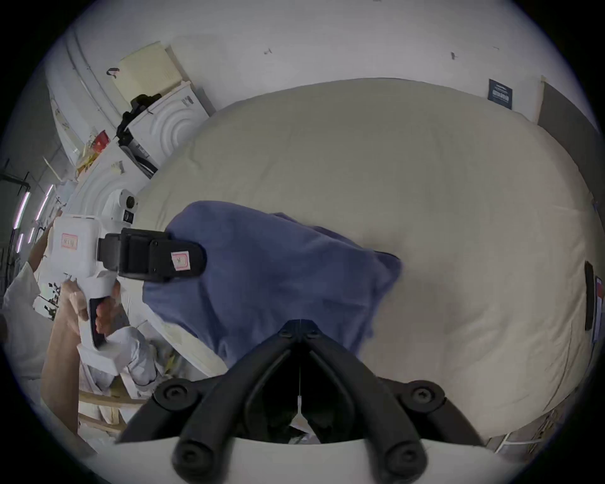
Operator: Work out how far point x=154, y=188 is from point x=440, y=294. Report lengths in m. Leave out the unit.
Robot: 0.872
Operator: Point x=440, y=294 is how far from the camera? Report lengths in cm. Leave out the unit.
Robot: 14.4
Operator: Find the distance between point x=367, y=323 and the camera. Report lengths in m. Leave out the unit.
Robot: 0.155
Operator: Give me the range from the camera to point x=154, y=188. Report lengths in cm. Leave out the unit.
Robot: 53.4
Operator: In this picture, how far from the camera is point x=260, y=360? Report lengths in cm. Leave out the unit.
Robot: 6.2
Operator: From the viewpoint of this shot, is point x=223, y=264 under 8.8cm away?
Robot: nope
